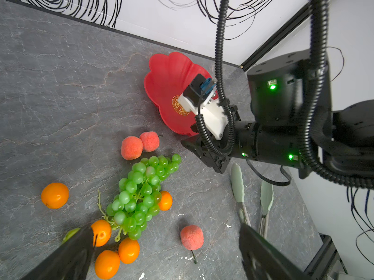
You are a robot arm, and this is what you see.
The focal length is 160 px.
[request] What's the fingertip-to-target distance if the target is the fruit bowl at (167, 97)? Measure in cm. Tell me briefly.
[reply] approx 37.0 cm
[request] how far are the fingertips from the grapes at (141, 194)? Measure in cm. Tell me briefly.
[reply] roughly 17.4 cm
